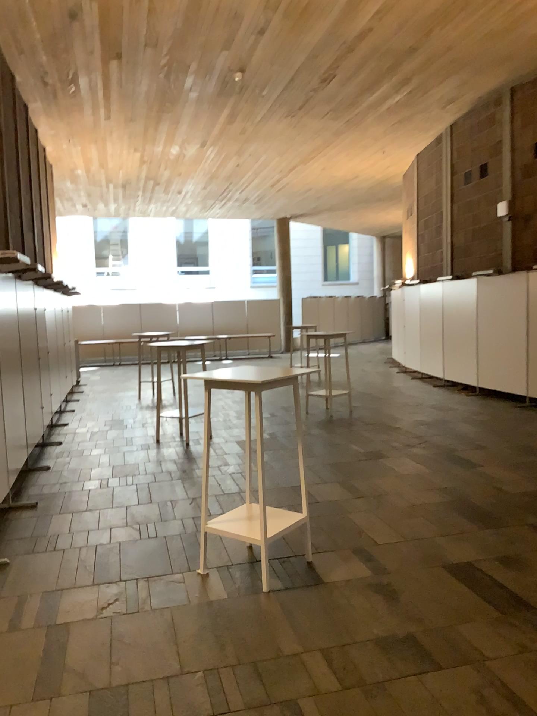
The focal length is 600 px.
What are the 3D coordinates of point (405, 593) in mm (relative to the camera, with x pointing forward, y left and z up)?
(3162, -734, -1289)

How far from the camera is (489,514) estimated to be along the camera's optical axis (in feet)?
13.8

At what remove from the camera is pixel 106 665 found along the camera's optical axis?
2617 mm

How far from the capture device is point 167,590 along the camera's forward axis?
3.29 m

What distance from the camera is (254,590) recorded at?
3.24 m

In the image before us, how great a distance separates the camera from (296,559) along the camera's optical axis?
3.61 meters

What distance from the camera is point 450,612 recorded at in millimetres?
2947

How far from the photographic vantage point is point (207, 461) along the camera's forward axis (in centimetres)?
356

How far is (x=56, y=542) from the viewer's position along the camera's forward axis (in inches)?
158

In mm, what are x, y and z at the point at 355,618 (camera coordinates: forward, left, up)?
(2936, -433, -1321)

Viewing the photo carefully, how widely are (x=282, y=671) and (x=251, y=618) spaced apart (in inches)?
17.5

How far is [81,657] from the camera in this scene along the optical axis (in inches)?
106

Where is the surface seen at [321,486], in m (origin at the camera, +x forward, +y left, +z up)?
(4.98, -0.45, -1.14)

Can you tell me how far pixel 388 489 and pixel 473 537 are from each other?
1013 millimetres
